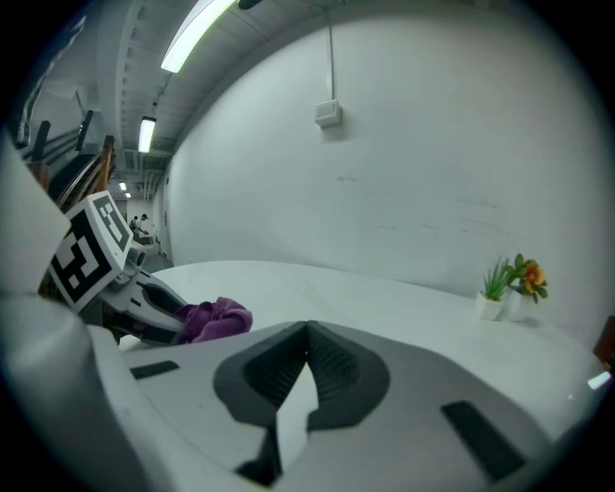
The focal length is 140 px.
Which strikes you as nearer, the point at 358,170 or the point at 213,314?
the point at 213,314

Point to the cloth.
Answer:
(213, 317)

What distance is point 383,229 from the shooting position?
41.8 cm

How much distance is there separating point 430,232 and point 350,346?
0.45 m

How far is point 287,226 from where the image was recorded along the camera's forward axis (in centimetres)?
60.7

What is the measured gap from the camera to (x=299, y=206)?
1.856 ft

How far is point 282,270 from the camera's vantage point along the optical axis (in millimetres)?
482

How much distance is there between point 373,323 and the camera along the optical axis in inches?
9.04

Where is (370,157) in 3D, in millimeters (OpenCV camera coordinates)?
(200, -293, 404)

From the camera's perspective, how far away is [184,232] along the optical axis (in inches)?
57.73

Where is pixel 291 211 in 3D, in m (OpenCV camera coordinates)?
(-0.070, -0.148, 0.589)

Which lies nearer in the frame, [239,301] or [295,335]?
[295,335]

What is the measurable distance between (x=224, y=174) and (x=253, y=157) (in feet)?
1.05

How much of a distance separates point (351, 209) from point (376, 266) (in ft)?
0.67

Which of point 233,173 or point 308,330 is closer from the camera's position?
point 308,330

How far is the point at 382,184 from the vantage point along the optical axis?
40.1 cm

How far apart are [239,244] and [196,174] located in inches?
41.02

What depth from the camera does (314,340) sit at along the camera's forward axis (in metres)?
0.09
